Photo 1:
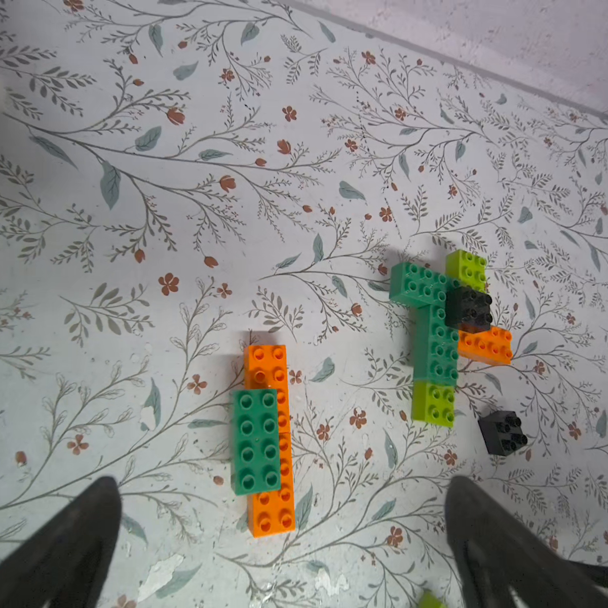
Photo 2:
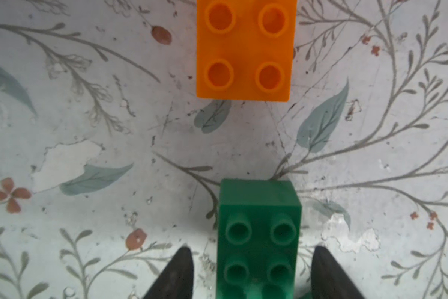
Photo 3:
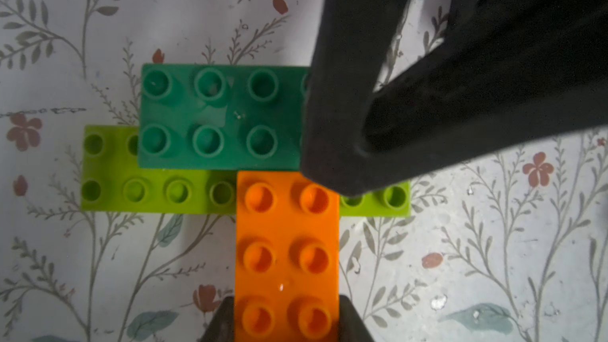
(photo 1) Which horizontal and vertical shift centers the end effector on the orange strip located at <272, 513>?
left: 1.1 cm; down: 15.2 cm
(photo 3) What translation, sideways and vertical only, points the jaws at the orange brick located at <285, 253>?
left: 0.1 cm; up: 2.9 cm
